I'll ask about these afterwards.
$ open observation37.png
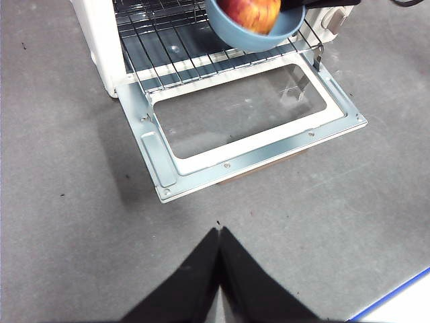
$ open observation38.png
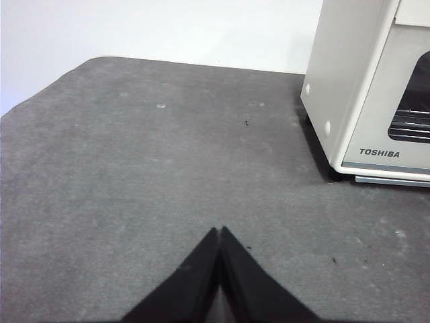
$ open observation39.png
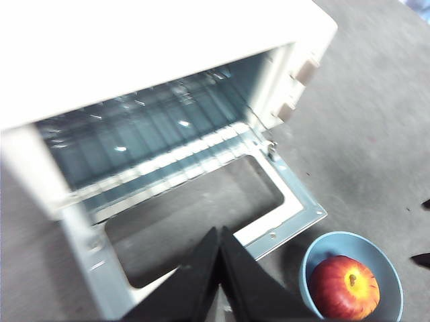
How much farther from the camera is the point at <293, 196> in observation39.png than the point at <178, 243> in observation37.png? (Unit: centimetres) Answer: 6.9 centimetres
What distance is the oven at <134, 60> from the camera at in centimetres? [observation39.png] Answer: 26.2 centimetres
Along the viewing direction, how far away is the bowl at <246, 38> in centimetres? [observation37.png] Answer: 34.1 centimetres
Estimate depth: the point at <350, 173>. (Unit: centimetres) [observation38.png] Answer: 33.1 centimetres
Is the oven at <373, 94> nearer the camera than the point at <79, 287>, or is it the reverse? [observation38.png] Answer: the point at <79, 287>
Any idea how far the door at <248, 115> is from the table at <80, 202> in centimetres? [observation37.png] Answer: 24.9 centimetres
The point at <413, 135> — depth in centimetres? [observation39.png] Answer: 57.6 centimetres
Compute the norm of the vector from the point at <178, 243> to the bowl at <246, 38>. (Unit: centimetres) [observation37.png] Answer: 24.3 centimetres
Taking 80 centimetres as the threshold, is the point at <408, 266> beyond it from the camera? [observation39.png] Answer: nope
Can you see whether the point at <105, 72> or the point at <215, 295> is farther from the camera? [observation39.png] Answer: the point at <105, 72>
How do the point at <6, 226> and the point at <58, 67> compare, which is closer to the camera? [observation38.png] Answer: the point at <6, 226>
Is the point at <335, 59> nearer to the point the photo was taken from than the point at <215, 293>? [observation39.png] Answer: nope
